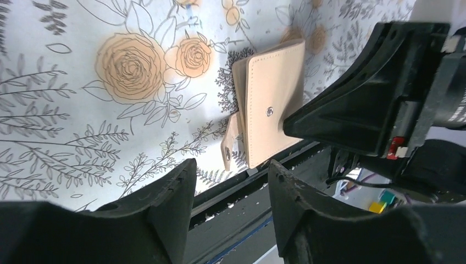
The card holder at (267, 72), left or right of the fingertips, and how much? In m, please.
right: 0.03 meters
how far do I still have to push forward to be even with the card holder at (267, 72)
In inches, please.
3 inches
